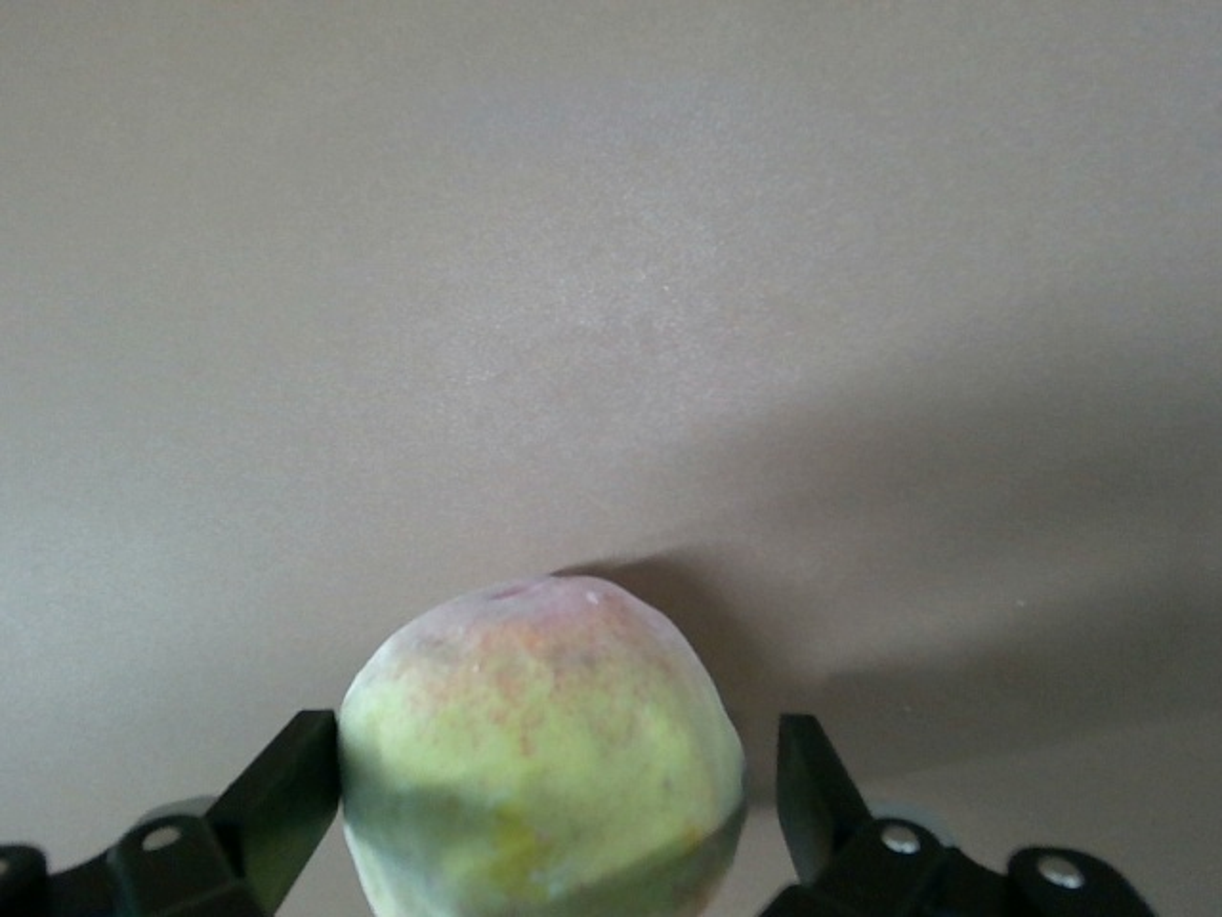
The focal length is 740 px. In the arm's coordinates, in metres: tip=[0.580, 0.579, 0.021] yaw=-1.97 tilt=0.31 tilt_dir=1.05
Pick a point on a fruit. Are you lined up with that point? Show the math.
Fruit: pixel (545, 755)
Where the gripper would land: (567, 730)
Offset right in the image ≈ 0.008 m (measured parallel to the ground, though from here the point appears left of the landing spot)
Offset up in the image ≈ 0.011 m (measured parallel to the ground, though from here the point appears below the landing spot)
Image right, in the arm's axes = (cos(yaw), sin(yaw)) = (cos(-1.97), sin(-1.97)) = (-0.389, -0.921)
Image up, in the arm's axes = (-sin(yaw), cos(yaw)) = (0.921, -0.389)
Move = offset right * image right + offset up * image up = 0.008 * (-0.389, -0.921) + 0.011 * (0.921, -0.389) = (0.007, -0.012) m
New position = tip + move = (0.580, 0.579) + (0.007, -0.012) = (0.587, 0.567) m
Distance to move = sqrt(0.007^2 + (-0.012)^2) = 0.014 m
Lined up (within 0.02 m)? 0.014 < 0.02, so yes
